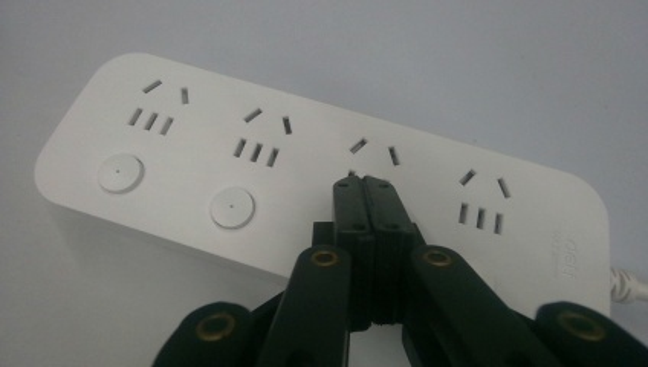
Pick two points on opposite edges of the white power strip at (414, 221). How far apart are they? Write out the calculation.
True size: about 20.0 cm
Endpoints: (61, 121), (608, 276)
Size in the image = sqrt((608 - 61)^2 + (276 - 121)^2) = 569 px
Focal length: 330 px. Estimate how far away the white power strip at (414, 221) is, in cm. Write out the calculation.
Depth = focal length * true size / size in the image = 330 * 20.0 / 569 = 11.6 cm
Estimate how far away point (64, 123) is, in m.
0.123
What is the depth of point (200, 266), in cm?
13.7
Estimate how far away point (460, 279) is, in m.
0.064
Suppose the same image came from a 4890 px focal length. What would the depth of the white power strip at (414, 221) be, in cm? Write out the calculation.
Depth = focal length * true size / size in the image = 4890 * 20.0 / 569 = 171.9 cm
